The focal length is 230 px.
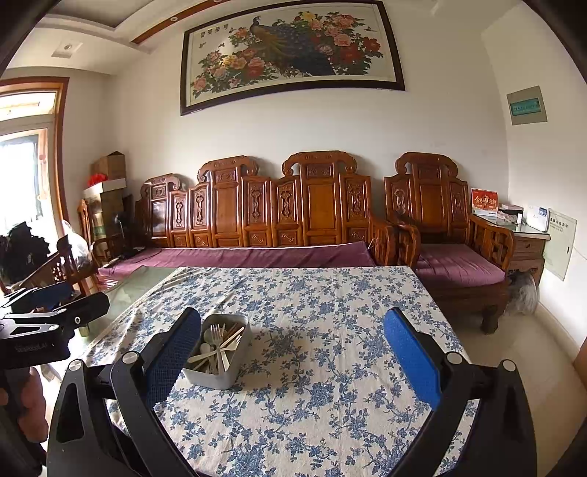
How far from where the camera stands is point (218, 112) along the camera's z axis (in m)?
1.492

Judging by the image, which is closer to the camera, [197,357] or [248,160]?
[197,357]

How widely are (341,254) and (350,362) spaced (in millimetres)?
929

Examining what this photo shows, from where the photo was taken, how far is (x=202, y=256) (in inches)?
58.38

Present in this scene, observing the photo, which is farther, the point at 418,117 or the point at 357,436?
the point at 418,117

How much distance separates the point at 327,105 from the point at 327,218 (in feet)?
2.720

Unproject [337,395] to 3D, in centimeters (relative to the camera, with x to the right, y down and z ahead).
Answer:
(8.7, 28.6, 36.3)

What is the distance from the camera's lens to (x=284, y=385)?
0.399 metres

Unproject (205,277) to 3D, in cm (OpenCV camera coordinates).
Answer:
(-36.9, 12.8, 90.5)

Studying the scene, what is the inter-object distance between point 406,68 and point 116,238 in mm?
2763

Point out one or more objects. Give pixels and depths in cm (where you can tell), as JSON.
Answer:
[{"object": "blue-flowered tablecloth", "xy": [312, 367], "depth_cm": 44.3}, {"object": "grey metal tin", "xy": [211, 382], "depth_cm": 37.5}, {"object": "side cabinet", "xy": [525, 242]}]

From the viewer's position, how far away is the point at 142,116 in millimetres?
1574

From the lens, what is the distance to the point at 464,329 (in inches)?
35.99

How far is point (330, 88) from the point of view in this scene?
4.321 ft

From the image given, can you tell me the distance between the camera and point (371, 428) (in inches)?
11.00

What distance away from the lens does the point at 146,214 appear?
1.785m

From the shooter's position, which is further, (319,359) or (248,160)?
(248,160)

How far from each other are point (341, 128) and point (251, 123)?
66.5 centimetres
